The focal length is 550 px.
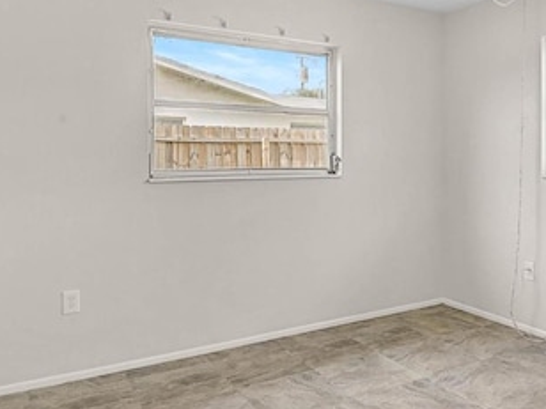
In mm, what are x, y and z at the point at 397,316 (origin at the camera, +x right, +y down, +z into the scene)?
(979, 863, 4218)

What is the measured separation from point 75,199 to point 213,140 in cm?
88

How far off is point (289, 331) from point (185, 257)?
917 mm

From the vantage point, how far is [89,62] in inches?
129

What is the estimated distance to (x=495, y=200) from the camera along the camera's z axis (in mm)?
3869

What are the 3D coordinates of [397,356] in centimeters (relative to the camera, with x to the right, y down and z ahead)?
(78, 94, 339)

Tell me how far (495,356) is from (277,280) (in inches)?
59.1

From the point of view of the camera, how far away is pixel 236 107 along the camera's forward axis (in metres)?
3.76

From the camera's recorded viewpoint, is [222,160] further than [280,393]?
Yes

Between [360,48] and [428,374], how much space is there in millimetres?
2342

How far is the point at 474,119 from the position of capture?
13.2ft

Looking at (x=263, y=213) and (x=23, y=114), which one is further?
(x=263, y=213)

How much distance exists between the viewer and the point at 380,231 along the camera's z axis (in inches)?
165

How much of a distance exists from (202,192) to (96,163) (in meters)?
0.63

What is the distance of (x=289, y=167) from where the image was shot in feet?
12.9

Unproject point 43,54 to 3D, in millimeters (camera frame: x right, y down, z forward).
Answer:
(-1194, -816, 3173)

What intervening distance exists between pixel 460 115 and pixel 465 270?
124 cm

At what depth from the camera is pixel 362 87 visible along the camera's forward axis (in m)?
4.04

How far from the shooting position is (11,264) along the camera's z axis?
320 cm

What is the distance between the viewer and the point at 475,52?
13.0ft
